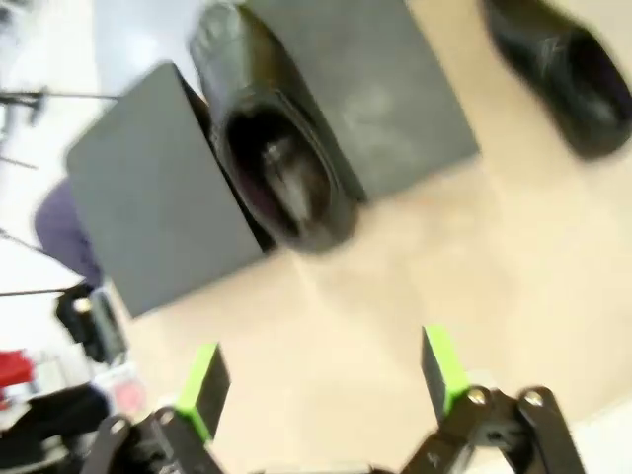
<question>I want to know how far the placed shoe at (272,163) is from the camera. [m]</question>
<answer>Around 0.270 m.</answer>
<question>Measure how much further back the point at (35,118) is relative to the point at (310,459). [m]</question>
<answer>Around 1.815 m.</answer>
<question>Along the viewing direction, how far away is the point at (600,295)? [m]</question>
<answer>Around 0.299 m.</answer>
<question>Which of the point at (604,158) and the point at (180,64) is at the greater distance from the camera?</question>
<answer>The point at (180,64).</answer>
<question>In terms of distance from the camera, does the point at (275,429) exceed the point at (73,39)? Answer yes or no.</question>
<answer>No.</answer>
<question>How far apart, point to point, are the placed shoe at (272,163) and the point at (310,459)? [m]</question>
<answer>Around 0.363 m.</answer>
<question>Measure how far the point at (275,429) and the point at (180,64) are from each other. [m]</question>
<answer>Around 0.531 m.</answer>
